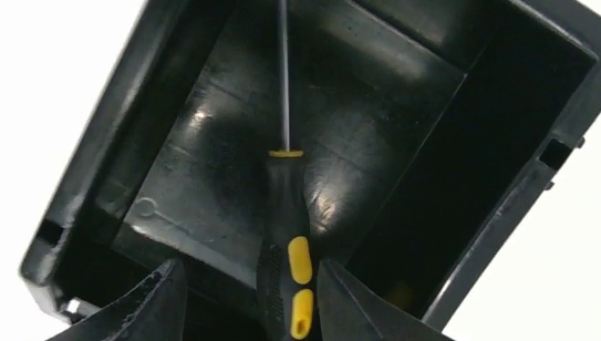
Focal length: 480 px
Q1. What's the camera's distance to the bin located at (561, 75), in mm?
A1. Close to 145 millimeters.

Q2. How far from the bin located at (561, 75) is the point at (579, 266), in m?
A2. roughly 0.122 meters

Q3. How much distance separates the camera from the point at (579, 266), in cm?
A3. I'd say 22.8 centimeters.

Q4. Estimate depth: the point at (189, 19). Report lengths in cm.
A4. Close to 14.4 centimeters.

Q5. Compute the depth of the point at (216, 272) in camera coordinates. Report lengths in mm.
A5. I'd say 212 millimeters.

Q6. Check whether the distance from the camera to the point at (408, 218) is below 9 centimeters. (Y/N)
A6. N

